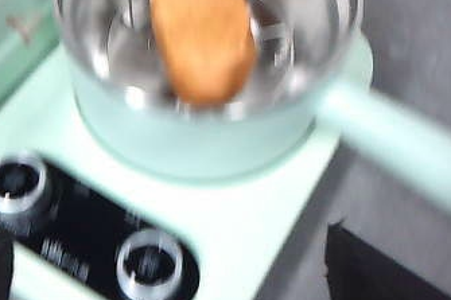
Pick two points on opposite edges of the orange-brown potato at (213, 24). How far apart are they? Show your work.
Physical size ≈ 4.9 cm
Edge pixels: (154, 35), (251, 18)
Size in the image = √((251 - 154)² + (35 - 18)²) = 98 px
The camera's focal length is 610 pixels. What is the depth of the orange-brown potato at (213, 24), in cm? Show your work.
Distance = focal length · physical size / size in the image = 610 · 4.9 / 98 = 30.5 cm
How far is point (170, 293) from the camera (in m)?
0.30
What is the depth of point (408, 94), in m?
0.44
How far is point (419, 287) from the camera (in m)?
0.09
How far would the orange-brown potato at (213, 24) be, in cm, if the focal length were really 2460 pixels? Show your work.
Distance = focal length · physical size / size in the image = 2460 · 4.9 / 98 = 123.0 cm
